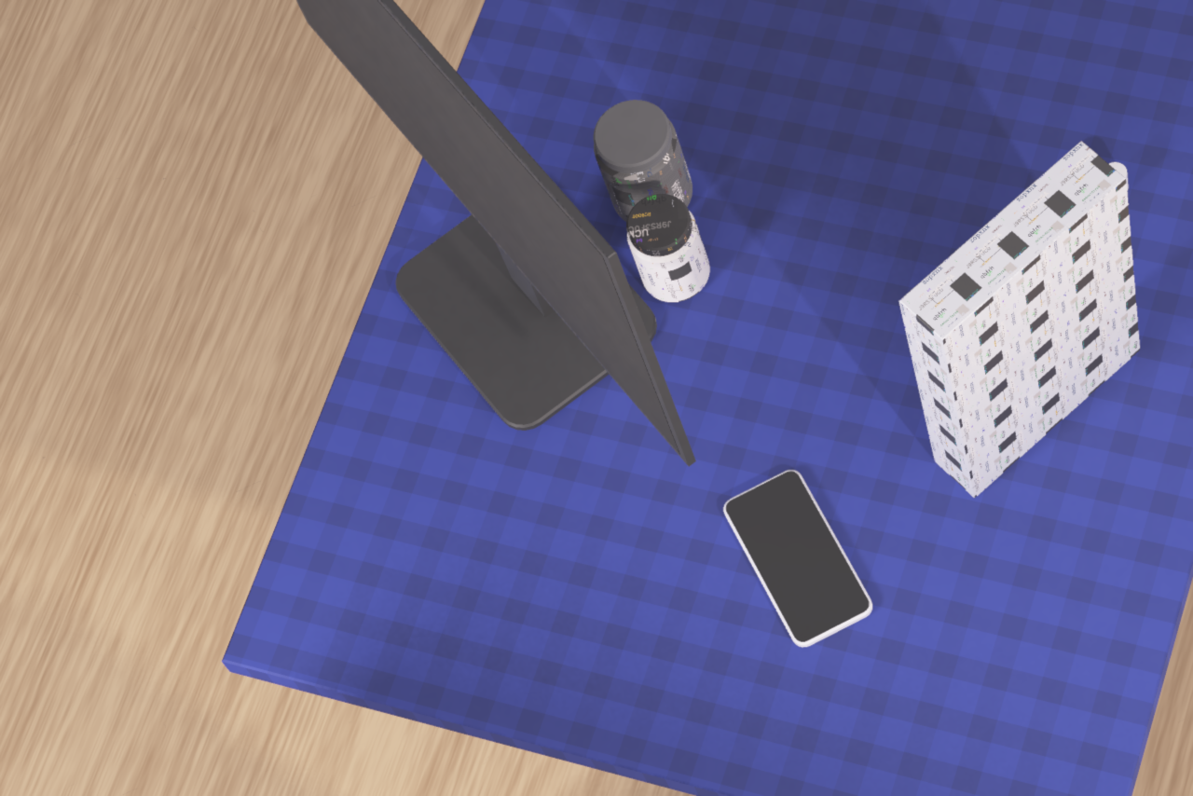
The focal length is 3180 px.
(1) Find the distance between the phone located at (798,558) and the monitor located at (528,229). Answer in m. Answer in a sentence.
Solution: The distance of the phone located at (798,558) from the monitor located at (528,229) is about 0.40 m.
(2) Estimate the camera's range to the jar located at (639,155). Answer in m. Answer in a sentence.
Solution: From the lens, the jar located at (639,155) is about 2.86 m away.
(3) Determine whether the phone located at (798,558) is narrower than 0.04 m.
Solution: no
